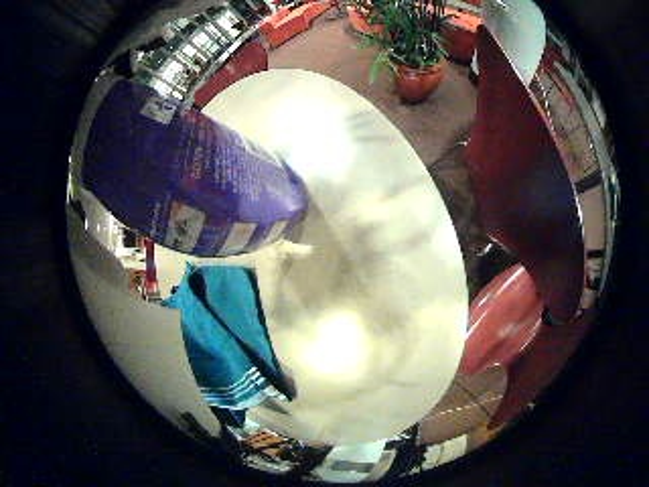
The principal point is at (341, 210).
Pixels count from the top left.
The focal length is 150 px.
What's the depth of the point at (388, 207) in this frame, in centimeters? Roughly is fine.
~10 cm
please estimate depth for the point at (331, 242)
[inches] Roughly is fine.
~4 in
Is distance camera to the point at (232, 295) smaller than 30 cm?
yes
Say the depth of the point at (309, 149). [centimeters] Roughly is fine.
~13 cm
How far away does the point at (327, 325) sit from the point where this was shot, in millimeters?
~98 mm
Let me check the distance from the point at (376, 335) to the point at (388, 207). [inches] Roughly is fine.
~4 in
